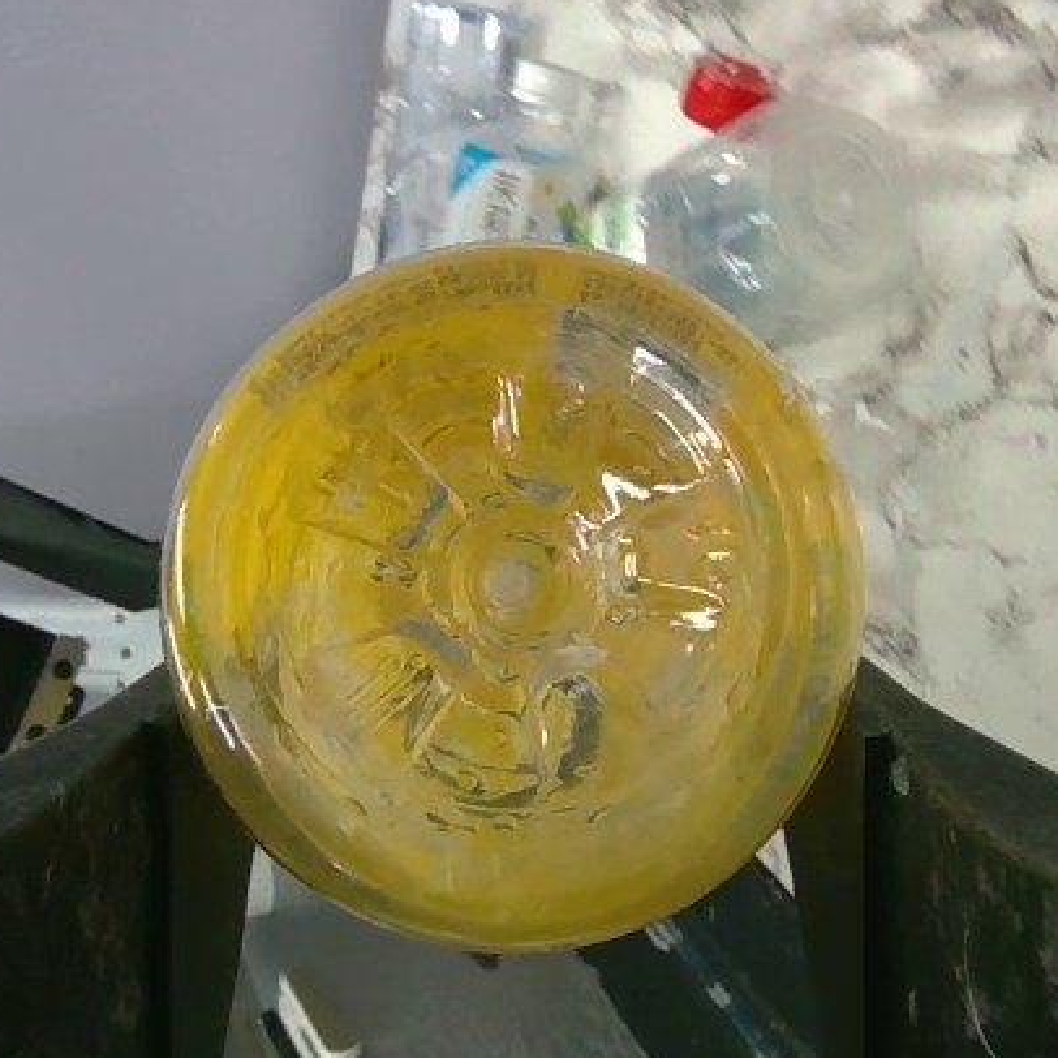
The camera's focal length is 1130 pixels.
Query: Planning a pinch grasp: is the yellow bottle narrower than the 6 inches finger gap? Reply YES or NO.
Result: YES
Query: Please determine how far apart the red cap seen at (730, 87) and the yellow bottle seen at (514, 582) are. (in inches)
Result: 12.5
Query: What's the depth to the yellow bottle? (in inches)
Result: 4.2
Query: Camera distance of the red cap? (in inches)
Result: 15.1
